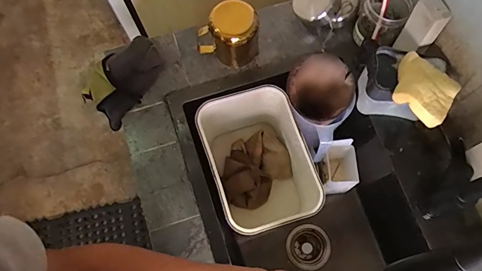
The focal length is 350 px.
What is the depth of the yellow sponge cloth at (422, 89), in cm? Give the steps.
Edge pixels: (397, 69), (450, 107)
True span ≈ 11.2 cm
Span in pixels = √((450 − 397)² + (107 − 69)²) = 65 px
Depth = focal length × true span ÷ span in pixels = 350 × 11.2 ÷ 65 = 60.3 cm
